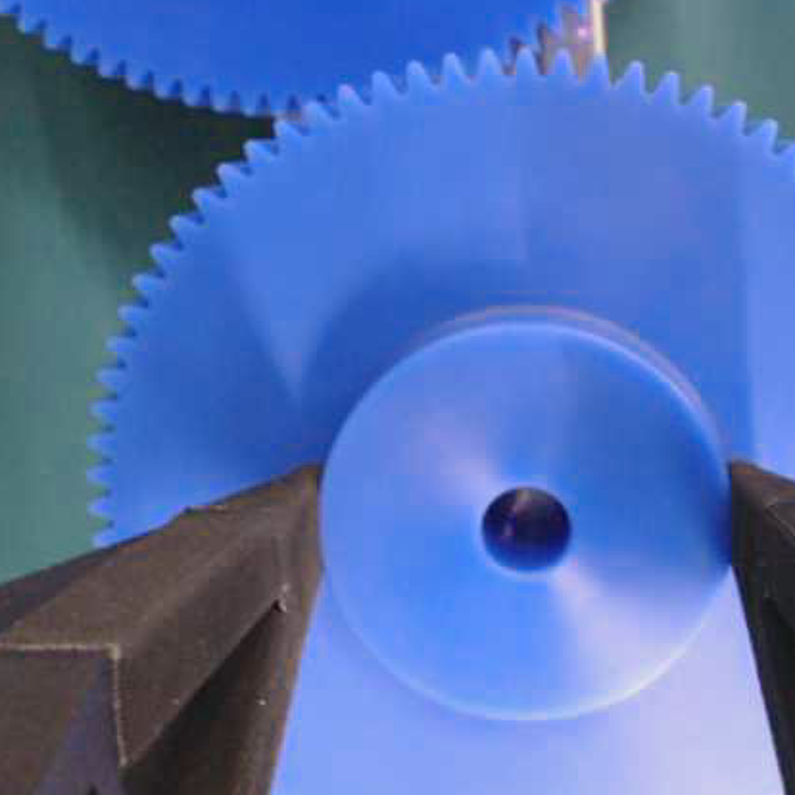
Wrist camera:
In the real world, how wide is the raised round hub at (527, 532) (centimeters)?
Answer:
4.8 cm.
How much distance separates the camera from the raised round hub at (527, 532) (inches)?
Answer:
6.0 in.
